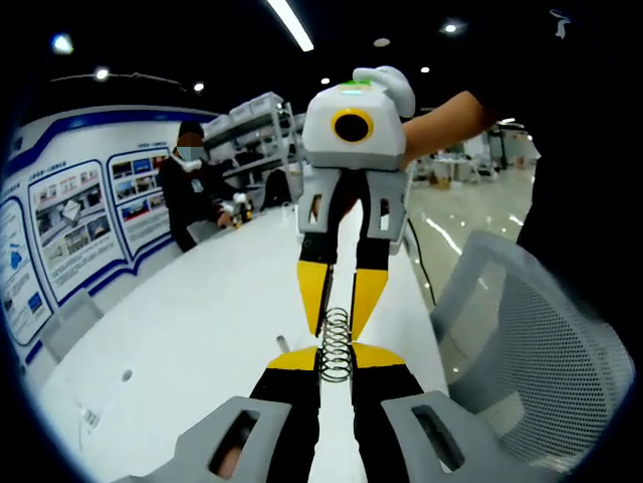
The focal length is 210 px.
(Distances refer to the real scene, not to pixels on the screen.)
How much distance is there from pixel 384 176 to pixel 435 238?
2.384m

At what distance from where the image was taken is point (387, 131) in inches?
4.91

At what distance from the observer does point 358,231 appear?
786mm

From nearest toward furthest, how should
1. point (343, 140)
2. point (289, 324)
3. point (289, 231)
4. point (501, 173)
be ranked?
point (343, 140), point (289, 324), point (289, 231), point (501, 173)

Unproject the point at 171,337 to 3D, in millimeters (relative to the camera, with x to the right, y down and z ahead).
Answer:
(-375, 218, 374)

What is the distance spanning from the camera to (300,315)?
15.79 inches

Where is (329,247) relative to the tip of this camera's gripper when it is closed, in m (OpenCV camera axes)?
(-0.003, -0.058, 0.028)

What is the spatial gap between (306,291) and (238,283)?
1.713ft

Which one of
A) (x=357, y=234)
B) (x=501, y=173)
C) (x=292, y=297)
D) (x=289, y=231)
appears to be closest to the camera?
(x=292, y=297)

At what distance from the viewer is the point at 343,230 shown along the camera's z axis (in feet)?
2.727

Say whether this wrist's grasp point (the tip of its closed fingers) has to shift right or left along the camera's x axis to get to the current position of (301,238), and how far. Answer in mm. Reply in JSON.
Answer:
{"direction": "left", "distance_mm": 22}

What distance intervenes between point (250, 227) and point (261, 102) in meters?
1.682

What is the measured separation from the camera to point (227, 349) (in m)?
0.334

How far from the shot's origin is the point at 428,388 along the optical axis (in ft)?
0.656

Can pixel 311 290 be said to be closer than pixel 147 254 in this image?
Yes

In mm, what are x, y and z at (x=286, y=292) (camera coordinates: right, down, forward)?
(-97, 109, 494)

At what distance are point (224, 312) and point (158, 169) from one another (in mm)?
2465

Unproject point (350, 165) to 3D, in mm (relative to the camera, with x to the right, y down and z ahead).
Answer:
(18, -63, 158)

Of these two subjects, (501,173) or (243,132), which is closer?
(243,132)

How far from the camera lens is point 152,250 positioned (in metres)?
1.736

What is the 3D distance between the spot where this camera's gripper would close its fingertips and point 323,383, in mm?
185

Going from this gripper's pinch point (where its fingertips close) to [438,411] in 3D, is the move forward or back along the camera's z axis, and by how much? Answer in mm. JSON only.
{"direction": "back", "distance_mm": 72}

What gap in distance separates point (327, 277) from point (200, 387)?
31.8 cm

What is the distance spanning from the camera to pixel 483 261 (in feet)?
0.767

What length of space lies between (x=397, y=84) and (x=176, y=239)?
5.433 feet

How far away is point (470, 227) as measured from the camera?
222.9 cm

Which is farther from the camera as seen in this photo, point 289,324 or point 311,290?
point 289,324
